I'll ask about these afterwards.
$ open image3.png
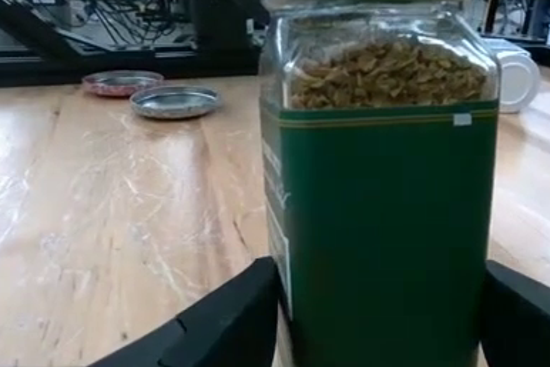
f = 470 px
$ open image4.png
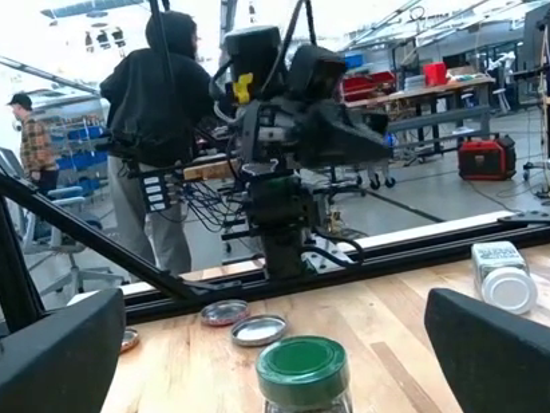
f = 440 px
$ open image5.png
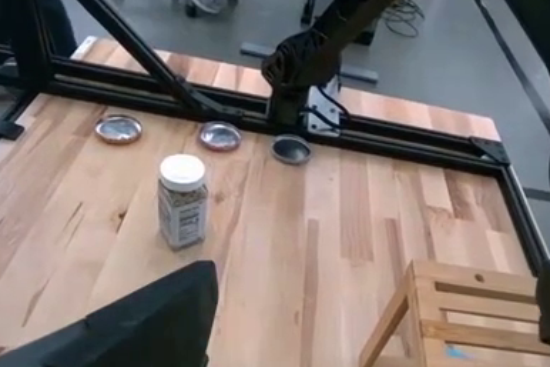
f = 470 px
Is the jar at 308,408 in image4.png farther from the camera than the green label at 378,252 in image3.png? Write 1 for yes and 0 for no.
1
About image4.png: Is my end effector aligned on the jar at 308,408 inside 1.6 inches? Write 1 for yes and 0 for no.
0
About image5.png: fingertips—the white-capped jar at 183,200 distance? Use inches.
~16 inches
